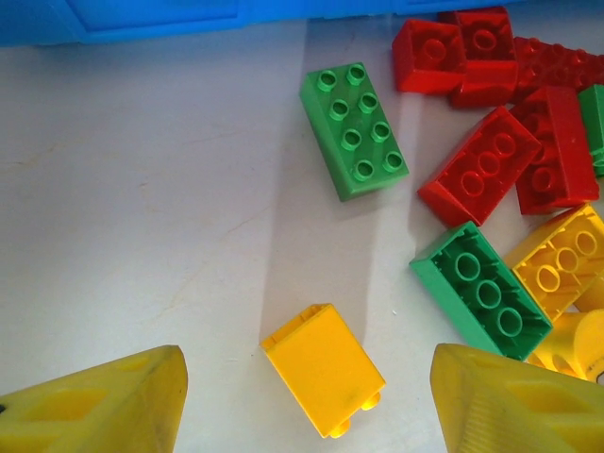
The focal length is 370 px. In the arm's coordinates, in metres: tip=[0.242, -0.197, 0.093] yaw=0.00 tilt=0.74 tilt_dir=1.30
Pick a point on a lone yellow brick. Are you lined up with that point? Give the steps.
Lone yellow brick: at (324, 368)
Going straight down, the gripper lands at: (278, 351)
Offset right in the image ≈ 0.017 m
Offset up in the image ≈ -0.006 m
Image right, in the arm's axes = (cos(yaw), sin(yaw)) = (cos(0.00), sin(0.00)) = (1.000, 0.000)
Image up, in the arm's axes = (-sin(yaw), cos(yaw)) = (0.000, 1.000)
Move = offset right × image right + offset up × image up = 0.017 × (1.000, 0.000) + (-0.006) × (0.000, 1.000) = (0.017, -0.006) m
New position = tip + move = (0.242, -0.197) + (0.017, -0.006) = (0.259, -0.203) m
Length of the move = √(0.017² + (-0.006)²) = 0.018 m
Lined up (within 0.02 m)? 0.018 < 0.02, so yes
